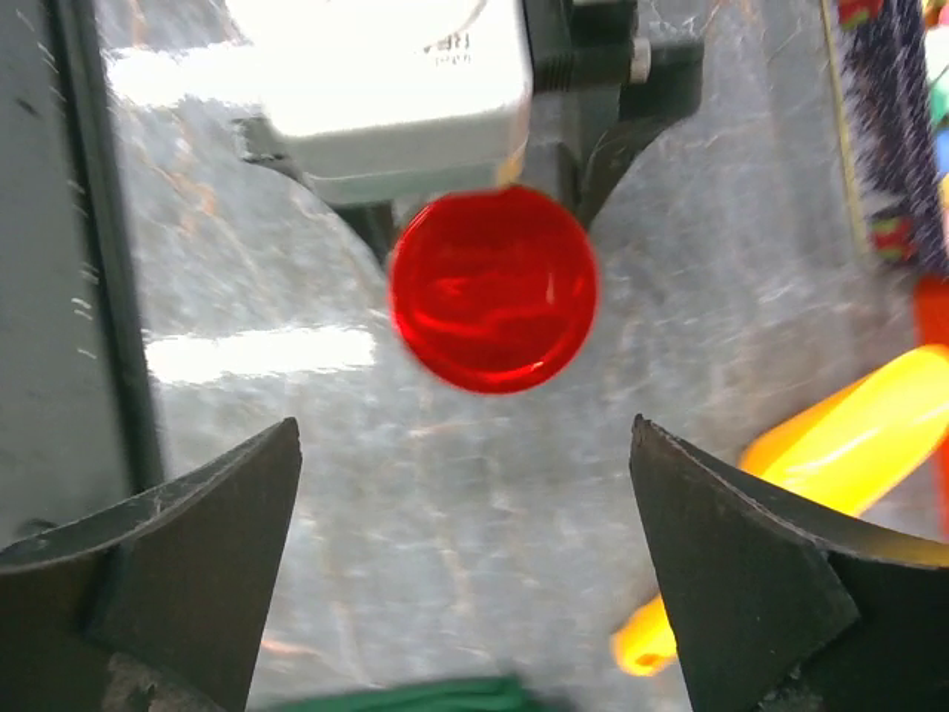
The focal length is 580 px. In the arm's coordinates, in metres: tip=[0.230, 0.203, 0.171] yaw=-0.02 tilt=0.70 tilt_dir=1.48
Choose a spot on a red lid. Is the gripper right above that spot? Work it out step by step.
Red lid: at (493, 281)
Where the gripper would land: (447, 347)
Offset right in the picture ≈ 0.010 m
Offset up in the picture ≈ 0.039 m
Picture right, in the arm's axes = (cos(yaw), sin(yaw)) = (cos(-0.02), sin(-0.02)) = (1.000, -0.020)
Picture up, in the arm's axes = (-sin(yaw), cos(yaw)) = (0.020, 1.000)
Move = offset right × picture right + offset up × picture up = 0.010 × (1.000, -0.020) + 0.039 × (0.020, 1.000) = (0.011, 0.039) m
New position = tip + move = (0.230, 0.203) + (0.011, 0.039) = (0.241, 0.242) m
Distance to move = √(0.011² + 0.039²) = 0.041 m
Lined up (within 0.02 m)? 0.041 ≥ 0.02, so no
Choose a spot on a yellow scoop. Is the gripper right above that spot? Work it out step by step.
Yellow scoop: at (841, 453)
Where the gripper would land: (447, 347)
Offset right in the picture ≈ 0.188 m
Offset up in the picture ≈ -0.047 m
Picture right, in the arm's axes = (cos(yaw), sin(yaw)) = (cos(-0.02), sin(-0.02)) = (1.000, -0.020)
Picture up, in the arm's axes = (-sin(yaw), cos(yaw)) = (0.020, 1.000)
Move = offset right × picture right + offset up × picture up = 0.188 × (1.000, -0.020) + (-0.047) × (0.020, 1.000) = (0.187, -0.051) m
New position = tip + move = (0.230, 0.203) + (0.187, -0.051) = (0.417, 0.152) m
Distance to move = √(0.187² + (-0.051)²) = 0.194 m
Lined up (within 0.02 m)? 0.194 ≥ 0.02, so no
